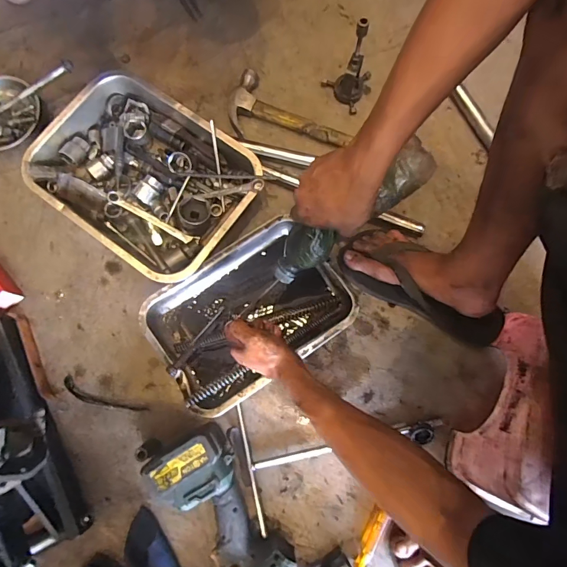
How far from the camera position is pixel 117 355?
0.622m

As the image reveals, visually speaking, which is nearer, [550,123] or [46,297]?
[550,123]

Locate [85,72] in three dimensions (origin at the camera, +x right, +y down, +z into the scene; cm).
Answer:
(-38.9, -41.5, 74.2)

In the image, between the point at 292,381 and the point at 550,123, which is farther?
the point at 292,381

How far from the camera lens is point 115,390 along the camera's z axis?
610mm

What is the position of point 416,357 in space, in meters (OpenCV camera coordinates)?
(0.218, 0.121, 0.620)

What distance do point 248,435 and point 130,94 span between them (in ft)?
2.092

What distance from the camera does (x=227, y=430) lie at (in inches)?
23.33

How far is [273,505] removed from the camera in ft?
1.908

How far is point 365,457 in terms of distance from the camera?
37.8cm

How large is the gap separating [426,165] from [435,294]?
224 mm

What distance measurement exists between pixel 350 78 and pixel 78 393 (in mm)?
705

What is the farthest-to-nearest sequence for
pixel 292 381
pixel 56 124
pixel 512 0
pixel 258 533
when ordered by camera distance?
1. pixel 56 124
2. pixel 258 533
3. pixel 292 381
4. pixel 512 0

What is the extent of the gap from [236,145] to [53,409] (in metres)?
0.523

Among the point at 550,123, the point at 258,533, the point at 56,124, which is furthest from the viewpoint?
the point at 56,124

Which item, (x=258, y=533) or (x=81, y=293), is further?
(x=81, y=293)

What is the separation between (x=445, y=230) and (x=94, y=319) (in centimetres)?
62.0

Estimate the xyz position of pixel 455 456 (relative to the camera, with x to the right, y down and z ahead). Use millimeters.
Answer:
(263, 264, 574)

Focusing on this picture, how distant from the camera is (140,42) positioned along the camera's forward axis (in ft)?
2.465

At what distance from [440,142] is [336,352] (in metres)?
0.429

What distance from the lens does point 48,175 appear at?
24.82 inches

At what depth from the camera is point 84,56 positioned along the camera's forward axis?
73.9cm

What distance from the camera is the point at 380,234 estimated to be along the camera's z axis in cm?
62.8
